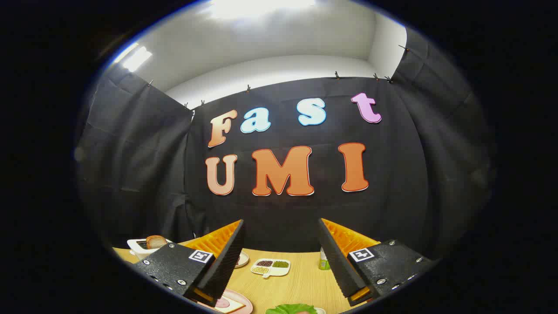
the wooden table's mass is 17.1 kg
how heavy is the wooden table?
the wooden table weighs 17.1 kg.
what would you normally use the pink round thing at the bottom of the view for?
serving food
Need the camera-distance difference: the spot at pixel (x=332, y=87) minus the spot at pixel (x=243, y=260).
Around 21.3in.
Say how far the white divided dish at pixel (x=271, y=267) is from the spot at pixel (x=322, y=260).
Around 8.8in.
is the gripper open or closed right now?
it's open
From the camera's point of view, is the spot at pixel (x=203, y=123) more than 80in away? (Y/N)
N.
What's the camera depth reading for the spot at pixel (x=322, y=260)?
Around 15.5in.
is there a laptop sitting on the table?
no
